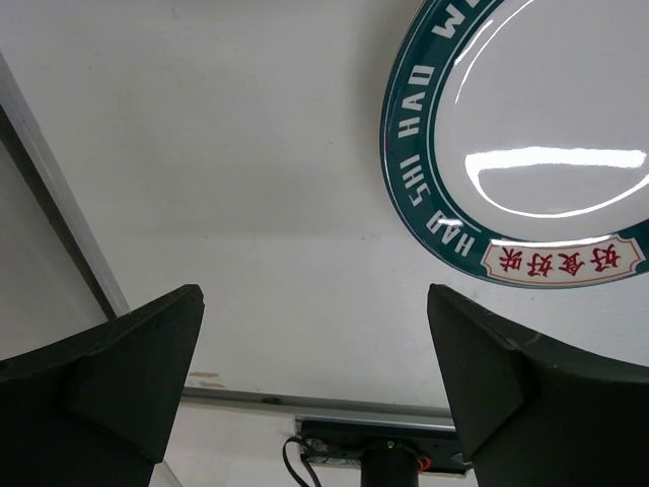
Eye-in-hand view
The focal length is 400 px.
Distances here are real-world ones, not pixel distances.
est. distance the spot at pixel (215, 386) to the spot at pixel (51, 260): 7.7 inches
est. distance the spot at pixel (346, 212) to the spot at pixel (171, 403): 6.4 inches
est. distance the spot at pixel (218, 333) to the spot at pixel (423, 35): 11.2 inches
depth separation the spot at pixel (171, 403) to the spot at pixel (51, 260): 8.5 inches
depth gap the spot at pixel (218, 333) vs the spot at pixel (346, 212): 3.9 inches
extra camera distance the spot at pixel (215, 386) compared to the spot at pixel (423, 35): 9.8 inches
